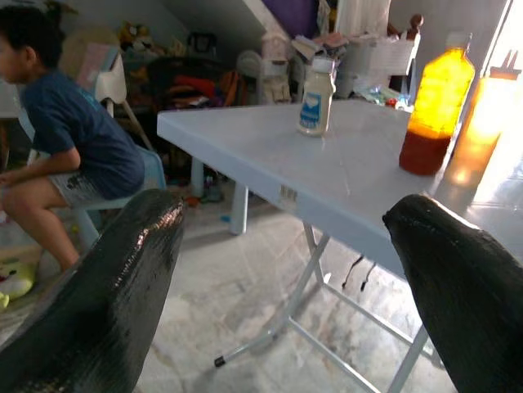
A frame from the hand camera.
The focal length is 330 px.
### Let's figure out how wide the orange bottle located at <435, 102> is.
Something like 6.4 centimetres.

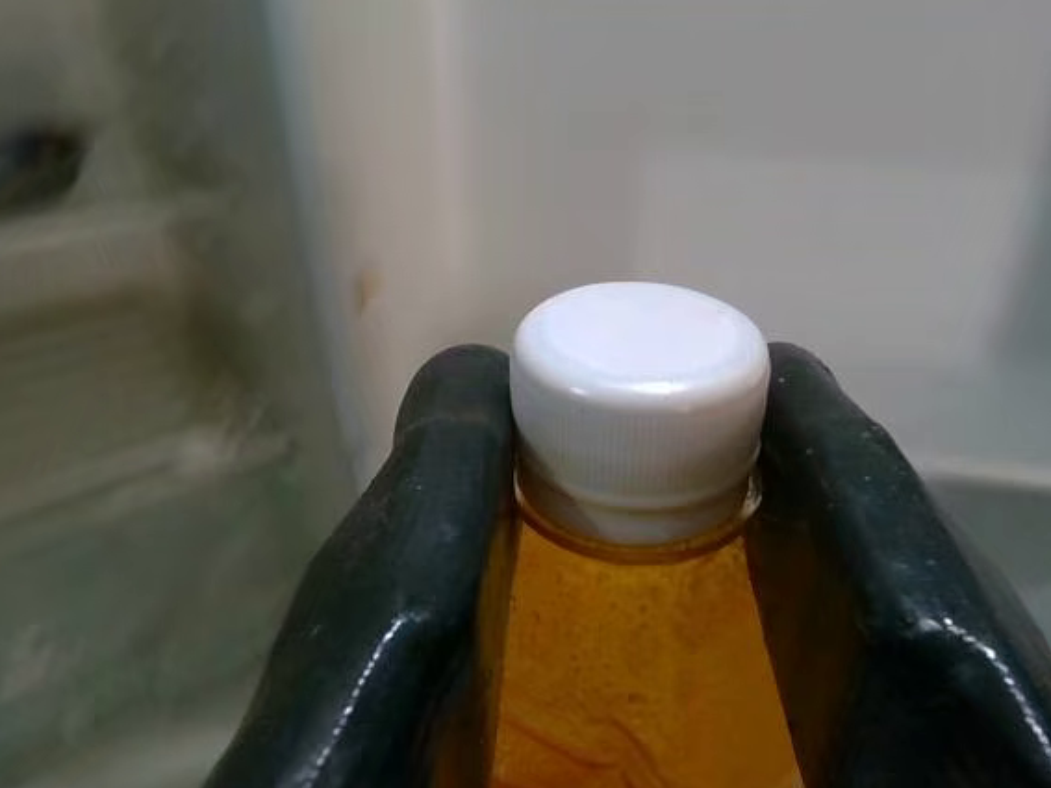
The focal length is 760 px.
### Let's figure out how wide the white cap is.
Something like 2.6 centimetres.

